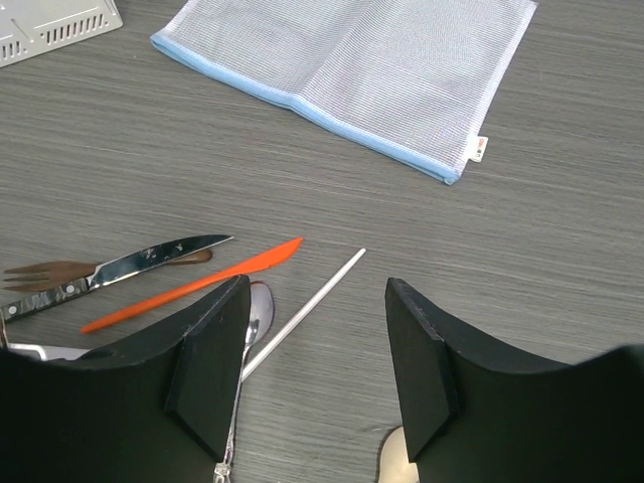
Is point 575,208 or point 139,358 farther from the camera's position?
point 575,208

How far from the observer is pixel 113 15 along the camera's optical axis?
0.38m

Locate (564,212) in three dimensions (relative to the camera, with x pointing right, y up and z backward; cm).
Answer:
(21.2, 2.5, -34.4)

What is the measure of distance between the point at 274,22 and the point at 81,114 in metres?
0.21

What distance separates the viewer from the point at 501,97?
37.9 centimetres

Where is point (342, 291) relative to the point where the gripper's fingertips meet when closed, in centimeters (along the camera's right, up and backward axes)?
(1.8, -2.3, -17.2)

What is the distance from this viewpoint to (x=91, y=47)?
388mm

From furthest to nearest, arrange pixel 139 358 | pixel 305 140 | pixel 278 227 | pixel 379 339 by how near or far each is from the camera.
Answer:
1. pixel 305 140
2. pixel 278 227
3. pixel 379 339
4. pixel 139 358

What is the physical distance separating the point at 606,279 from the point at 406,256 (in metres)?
0.17

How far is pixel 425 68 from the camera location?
0.38 meters

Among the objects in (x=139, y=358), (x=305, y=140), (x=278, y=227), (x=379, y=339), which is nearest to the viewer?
(x=139, y=358)

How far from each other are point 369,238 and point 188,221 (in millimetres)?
155

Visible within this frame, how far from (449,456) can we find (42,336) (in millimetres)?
336

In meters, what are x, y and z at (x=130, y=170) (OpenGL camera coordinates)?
(-0.172, 0.063, -0.349)

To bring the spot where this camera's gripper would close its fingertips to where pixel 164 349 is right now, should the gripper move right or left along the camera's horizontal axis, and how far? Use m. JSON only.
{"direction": "left", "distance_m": 0.030}

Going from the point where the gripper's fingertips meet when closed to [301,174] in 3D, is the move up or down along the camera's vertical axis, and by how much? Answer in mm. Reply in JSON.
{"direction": "up", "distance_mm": 77}

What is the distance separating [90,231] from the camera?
0.33 metres

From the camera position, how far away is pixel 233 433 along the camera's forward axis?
0.29 metres

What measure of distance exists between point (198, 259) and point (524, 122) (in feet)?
1.06

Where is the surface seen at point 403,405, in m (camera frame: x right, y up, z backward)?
(0.025, -0.051, -0.123)

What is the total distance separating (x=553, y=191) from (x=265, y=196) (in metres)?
0.26

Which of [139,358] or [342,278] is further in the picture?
[342,278]

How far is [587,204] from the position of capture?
1.137 feet

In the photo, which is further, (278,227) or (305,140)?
(305,140)

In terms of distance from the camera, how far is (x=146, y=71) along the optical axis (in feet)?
1.25

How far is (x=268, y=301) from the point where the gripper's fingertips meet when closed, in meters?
0.17

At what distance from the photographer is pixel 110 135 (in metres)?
0.36
